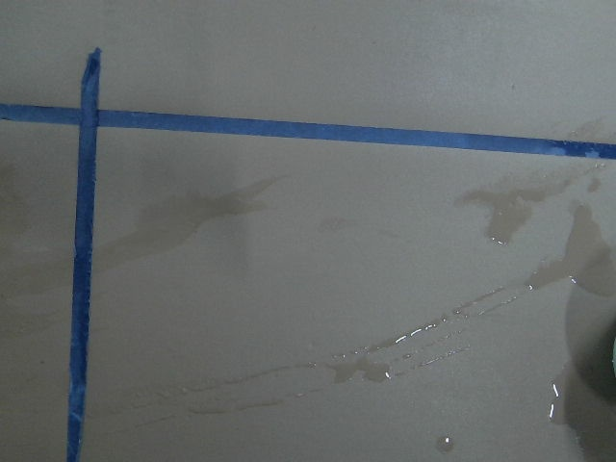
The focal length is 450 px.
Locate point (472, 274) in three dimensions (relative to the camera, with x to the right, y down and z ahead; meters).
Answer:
(0.108, 0.027, 0.296)

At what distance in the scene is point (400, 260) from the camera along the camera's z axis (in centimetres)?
29.1

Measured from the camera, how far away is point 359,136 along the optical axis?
28.7 cm

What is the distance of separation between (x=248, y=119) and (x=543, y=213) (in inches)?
8.04

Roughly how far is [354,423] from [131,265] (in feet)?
0.567

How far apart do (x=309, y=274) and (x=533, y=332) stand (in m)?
0.157

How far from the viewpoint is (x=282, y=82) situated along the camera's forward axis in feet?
0.923

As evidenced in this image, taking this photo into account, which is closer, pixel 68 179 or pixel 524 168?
pixel 68 179

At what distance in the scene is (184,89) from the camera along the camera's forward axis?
0.275 metres

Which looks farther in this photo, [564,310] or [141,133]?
[564,310]

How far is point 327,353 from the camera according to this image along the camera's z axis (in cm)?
28.6

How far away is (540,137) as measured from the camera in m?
0.300

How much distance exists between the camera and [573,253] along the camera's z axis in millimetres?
303

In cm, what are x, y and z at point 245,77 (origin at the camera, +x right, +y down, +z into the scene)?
(-3.9, -9.7, 27.9)

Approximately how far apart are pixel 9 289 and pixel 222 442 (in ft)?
0.521

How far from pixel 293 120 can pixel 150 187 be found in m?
0.097

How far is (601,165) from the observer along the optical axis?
30.4 cm

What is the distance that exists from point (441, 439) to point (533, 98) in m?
0.235

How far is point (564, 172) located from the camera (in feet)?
0.991

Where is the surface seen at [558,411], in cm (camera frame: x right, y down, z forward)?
(17.0, 12.1, 30.3)
